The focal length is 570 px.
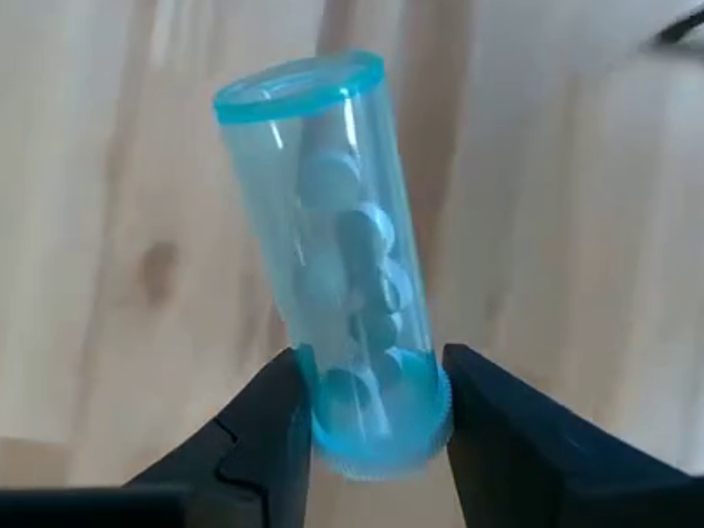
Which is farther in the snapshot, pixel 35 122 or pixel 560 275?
pixel 560 275

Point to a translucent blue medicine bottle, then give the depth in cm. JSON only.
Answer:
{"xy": [331, 256], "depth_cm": 8.2}

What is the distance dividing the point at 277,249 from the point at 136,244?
0.239m

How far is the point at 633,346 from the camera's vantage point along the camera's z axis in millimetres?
356

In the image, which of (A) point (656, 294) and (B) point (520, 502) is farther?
(A) point (656, 294)

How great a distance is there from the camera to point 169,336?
0.301 metres

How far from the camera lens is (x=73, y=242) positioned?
0.291 metres

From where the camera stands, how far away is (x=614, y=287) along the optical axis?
0.352 meters

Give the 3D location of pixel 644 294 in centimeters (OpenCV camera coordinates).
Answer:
(18.0, 1.9, 35.6)

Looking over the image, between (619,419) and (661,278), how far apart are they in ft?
0.300

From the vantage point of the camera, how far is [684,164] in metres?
0.360

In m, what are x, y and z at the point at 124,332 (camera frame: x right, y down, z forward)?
(-0.123, 0.037, 0.297)

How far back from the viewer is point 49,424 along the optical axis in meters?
0.290

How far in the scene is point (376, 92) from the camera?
0.080 meters

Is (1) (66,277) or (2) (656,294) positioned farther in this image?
(2) (656,294)

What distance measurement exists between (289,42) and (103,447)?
24.3 centimetres

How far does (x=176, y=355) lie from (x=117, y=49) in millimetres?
166

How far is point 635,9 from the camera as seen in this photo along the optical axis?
1.153 feet
